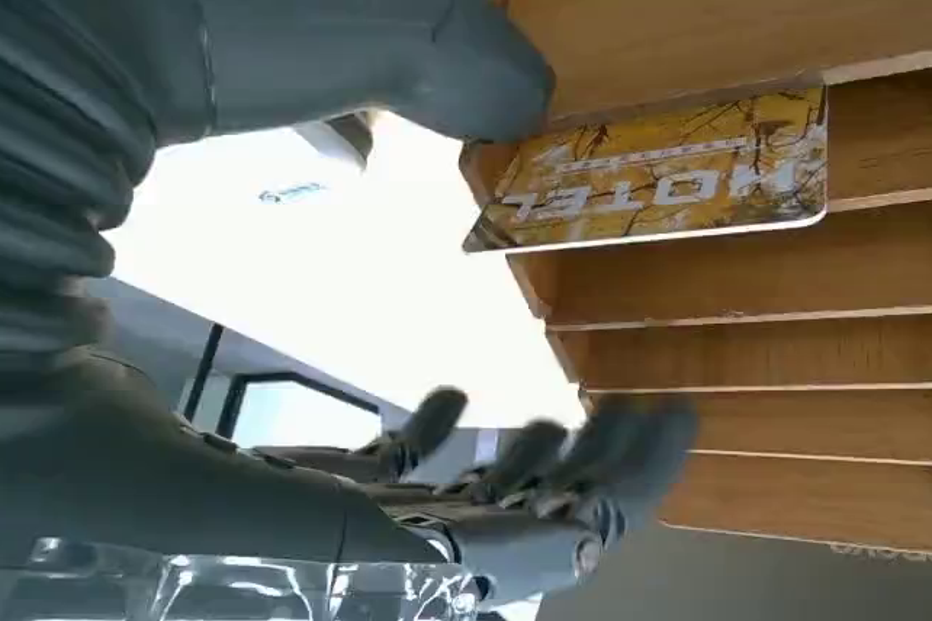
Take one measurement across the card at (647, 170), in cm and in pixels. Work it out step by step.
Physical span ≈ 5.5 cm
Edge pixels: (495, 185), (826, 154)
Span in the image = √((826 - 495)² + (185 - 154)²) = 332 px
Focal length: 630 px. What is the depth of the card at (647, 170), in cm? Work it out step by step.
Depth = focal length · physical span / span in the image = 630 · 5.5 / 332 = 10.4 cm
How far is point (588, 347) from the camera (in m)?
0.182
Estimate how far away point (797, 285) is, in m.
0.140
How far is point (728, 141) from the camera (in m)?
0.099
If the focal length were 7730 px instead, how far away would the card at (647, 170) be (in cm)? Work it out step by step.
Depth = focal length · physical span / span in the image = 7730 · 5.5 / 332 = 128.1 cm
